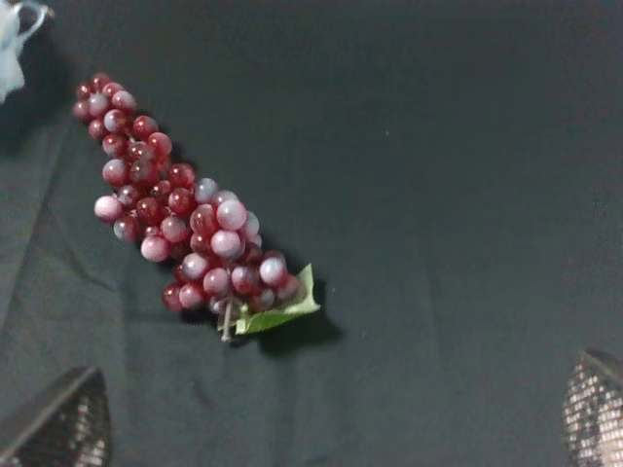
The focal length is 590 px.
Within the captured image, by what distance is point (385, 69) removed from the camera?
21.69 inches

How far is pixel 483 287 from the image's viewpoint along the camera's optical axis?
0.444 m

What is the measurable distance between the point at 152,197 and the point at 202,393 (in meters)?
0.140

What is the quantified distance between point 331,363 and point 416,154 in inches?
7.70

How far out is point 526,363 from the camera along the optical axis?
1.367 ft

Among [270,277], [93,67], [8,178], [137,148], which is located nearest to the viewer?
[270,277]

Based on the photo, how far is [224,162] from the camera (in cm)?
49.7

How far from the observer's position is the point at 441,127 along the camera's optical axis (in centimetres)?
51.6

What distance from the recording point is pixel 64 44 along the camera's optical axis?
0.563 m

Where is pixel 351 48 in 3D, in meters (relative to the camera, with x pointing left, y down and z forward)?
(-0.036, -0.177, 0.565)

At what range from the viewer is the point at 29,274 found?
0.443 meters

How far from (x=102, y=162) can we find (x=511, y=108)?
355mm

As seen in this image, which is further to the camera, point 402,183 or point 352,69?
point 352,69

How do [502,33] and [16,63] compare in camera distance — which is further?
[502,33]

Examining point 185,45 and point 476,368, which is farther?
point 185,45

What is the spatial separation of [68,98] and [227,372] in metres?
0.291

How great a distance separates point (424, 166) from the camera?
496mm

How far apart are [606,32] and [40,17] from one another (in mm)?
544

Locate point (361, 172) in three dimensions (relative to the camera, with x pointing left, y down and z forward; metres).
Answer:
(-0.040, -0.051, 0.493)

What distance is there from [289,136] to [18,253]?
23.3 cm

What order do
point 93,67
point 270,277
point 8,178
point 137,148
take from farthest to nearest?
point 93,67 > point 8,178 > point 137,148 > point 270,277

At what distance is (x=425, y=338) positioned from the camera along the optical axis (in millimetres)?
425

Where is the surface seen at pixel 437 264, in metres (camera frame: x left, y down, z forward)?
(-0.094, 0.023, 0.452)
